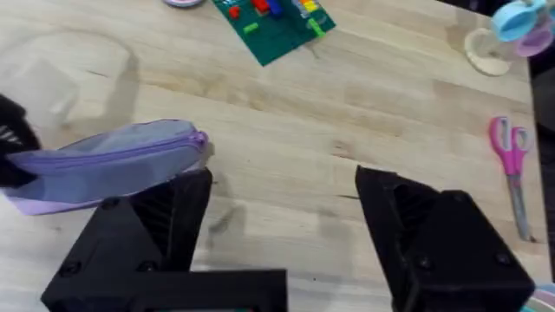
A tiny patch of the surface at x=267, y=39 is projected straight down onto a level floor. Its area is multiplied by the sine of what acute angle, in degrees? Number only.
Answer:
87
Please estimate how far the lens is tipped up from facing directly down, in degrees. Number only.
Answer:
19
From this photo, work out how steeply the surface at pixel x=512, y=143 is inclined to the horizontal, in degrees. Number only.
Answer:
7
